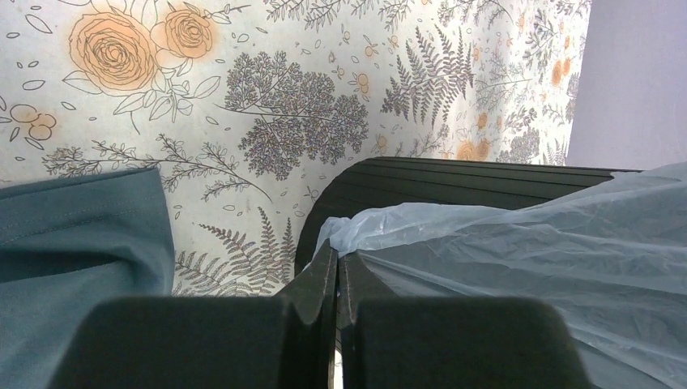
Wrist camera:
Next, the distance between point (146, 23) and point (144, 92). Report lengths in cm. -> 3.6 cm.
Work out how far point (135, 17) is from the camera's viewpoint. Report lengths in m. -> 0.183 m.
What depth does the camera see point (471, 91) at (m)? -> 0.408 m.
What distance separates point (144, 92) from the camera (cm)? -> 19.3 cm.
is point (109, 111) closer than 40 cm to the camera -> Yes.
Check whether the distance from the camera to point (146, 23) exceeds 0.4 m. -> No.
